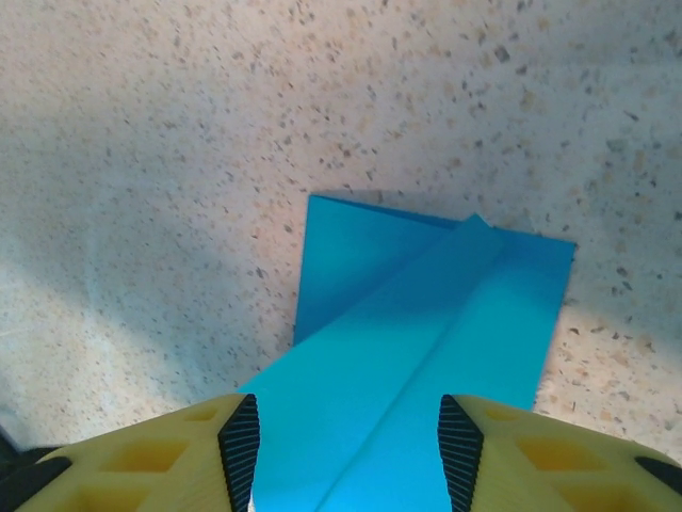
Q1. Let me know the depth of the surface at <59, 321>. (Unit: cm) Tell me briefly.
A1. The distance from the camera to the surface at <59, 321> is 32 cm.

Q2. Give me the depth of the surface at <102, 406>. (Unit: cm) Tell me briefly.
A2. The surface at <102, 406> lies at roughly 29 cm from the camera.

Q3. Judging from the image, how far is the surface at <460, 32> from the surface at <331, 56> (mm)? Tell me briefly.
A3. The distance from the surface at <460, 32> to the surface at <331, 56> is 47 mm.

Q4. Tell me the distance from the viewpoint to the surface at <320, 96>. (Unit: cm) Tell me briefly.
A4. Measured from the camera, the surface at <320, 96> is 16 cm away.

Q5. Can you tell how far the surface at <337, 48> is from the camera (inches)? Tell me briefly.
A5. From the lens, the surface at <337, 48> is about 6 in away.

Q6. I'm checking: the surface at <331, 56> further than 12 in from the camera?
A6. no

